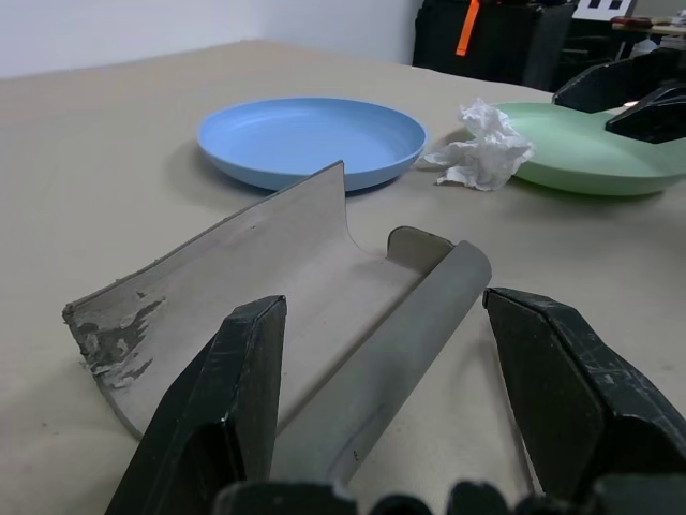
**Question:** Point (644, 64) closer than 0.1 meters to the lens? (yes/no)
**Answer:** No

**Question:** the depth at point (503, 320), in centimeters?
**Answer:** Its depth is about 9.7 centimeters.

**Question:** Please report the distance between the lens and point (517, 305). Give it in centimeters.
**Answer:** The depth is 8.8 centimeters.

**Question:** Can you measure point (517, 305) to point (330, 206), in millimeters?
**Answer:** Straight line: 142 millimeters.

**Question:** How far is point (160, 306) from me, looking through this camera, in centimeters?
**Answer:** It's about 14.3 centimeters away.

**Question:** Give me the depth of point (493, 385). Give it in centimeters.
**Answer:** About 17.3 centimeters.

